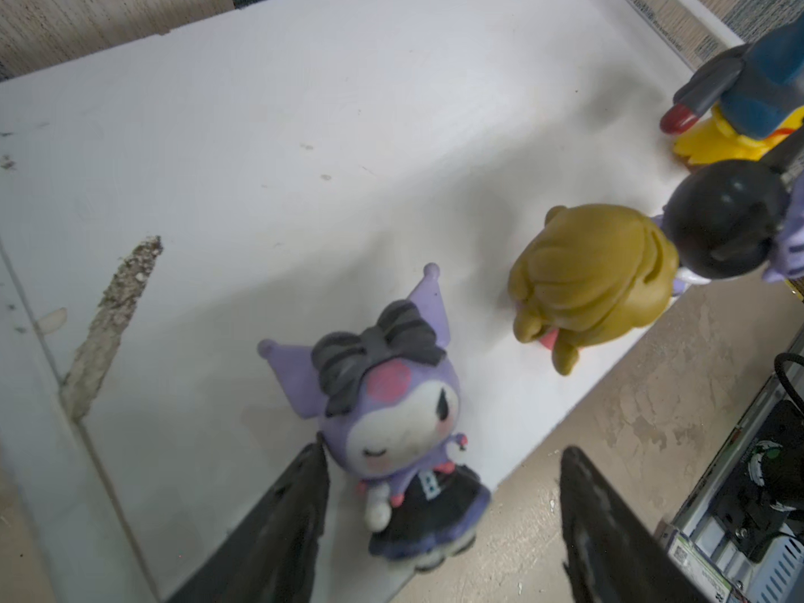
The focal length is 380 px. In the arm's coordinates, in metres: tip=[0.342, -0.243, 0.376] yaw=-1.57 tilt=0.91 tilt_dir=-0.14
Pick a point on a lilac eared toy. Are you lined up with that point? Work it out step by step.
Lilac eared toy: pixel (388, 412)
Spot straight below the gripper: (428, 466)
Gap right in the picture ≈ -0.015 m
Gap up in the picture ≈ 0.012 m
Picture right, in the arm's axes = (cos(yaw), sin(yaw)) = (cos(-1.57), sin(-1.57)) = (0.001, -1.000)
Picture up, in the arm's axes = (-sin(yaw), cos(yaw)) = (1.000, 0.001)
Move = gap right · picture right + gap up · picture up = -0.015 · (0.001, -1.000) + 0.012 · (1.000, 0.001) = (0.012, 0.015) m
Goal = tip + move = (0.342, -0.243) + (0.012, 0.015) = (0.354, -0.228) m
Distance to move = √(0.012² + 0.015²) = 0.019 m
Lined up (within 0.02 m)? 0.019 < 0.02, so yes
